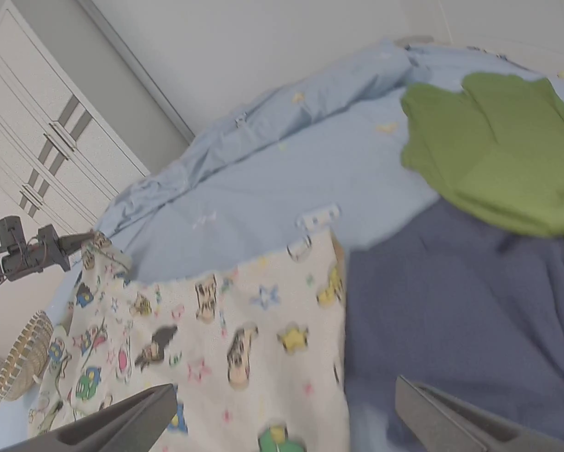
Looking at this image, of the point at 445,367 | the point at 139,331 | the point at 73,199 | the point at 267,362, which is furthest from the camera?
the point at 73,199

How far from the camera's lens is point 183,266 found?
1.087 ft

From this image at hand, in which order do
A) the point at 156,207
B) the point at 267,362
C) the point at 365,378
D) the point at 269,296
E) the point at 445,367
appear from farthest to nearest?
the point at 156,207
the point at 269,296
the point at 267,362
the point at 365,378
the point at 445,367

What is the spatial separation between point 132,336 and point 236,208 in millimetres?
243

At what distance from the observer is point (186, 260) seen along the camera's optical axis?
34.0 cm

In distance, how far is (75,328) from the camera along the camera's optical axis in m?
0.333

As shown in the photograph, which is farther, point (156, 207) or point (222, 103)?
point (222, 103)

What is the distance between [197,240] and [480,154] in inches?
14.54

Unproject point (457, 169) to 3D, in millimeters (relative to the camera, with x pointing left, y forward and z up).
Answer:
(-140, 167, 50)

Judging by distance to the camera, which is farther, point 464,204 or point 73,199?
point 73,199

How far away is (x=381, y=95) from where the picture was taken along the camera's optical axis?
1.520 ft

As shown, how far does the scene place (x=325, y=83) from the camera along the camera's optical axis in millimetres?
512

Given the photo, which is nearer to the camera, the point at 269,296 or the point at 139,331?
the point at 269,296

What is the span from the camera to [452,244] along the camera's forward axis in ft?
0.474

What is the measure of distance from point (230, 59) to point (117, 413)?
66.02 inches

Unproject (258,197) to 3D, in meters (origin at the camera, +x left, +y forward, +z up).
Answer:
(0.036, 0.368, 0.044)

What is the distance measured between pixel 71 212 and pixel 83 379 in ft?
6.158

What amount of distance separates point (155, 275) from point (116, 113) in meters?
1.297

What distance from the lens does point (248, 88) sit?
142.4cm

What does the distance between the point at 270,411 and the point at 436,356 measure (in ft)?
0.329

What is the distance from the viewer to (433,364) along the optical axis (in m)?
0.089

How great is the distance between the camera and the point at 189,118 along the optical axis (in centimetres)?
157.9

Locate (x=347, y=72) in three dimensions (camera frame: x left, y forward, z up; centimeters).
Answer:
(-14.8, 50.0, 35.5)
